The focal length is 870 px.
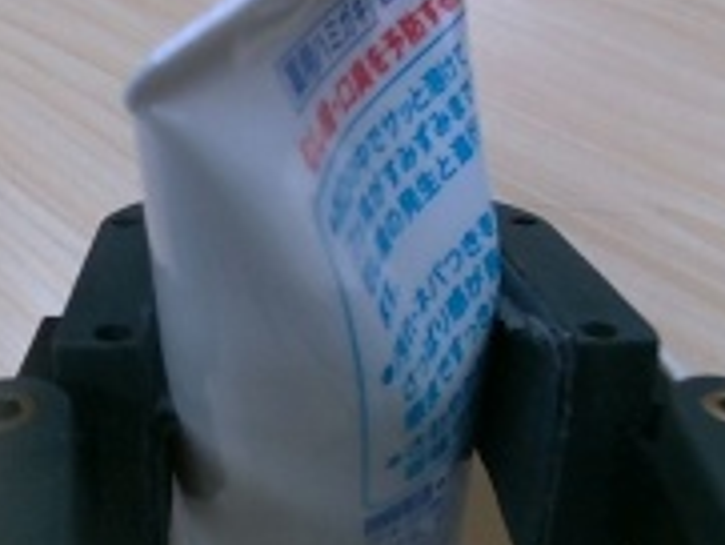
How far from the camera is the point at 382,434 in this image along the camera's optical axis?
7.9cm

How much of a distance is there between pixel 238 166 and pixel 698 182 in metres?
0.22

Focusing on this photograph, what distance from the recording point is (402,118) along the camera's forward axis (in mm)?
76

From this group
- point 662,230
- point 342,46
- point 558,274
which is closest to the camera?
point 342,46

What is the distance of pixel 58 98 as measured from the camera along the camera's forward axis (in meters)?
0.28

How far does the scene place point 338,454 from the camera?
7.8cm

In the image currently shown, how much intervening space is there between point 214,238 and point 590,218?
19.7 cm

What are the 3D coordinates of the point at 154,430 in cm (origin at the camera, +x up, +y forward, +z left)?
(-1.4, 7.8, 1.9)

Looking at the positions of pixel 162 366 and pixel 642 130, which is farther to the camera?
pixel 642 130

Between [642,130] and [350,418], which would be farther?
[642,130]

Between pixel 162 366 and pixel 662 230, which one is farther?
pixel 662 230

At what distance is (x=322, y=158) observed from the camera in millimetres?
70

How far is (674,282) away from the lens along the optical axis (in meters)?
0.24

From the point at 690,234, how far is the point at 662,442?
185mm

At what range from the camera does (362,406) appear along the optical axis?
0.252 feet

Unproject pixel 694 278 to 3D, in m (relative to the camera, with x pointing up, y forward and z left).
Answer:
(-0.001, 0.240, -0.085)

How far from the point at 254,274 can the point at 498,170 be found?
19.9 cm

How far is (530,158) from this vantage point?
0.865 ft

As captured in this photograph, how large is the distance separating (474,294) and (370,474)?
0.02 m

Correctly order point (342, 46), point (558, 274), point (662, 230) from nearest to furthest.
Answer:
1. point (342, 46)
2. point (558, 274)
3. point (662, 230)

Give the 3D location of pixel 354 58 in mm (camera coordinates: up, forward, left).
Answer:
(18, 71, 1)

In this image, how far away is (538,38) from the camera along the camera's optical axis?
0.970 ft
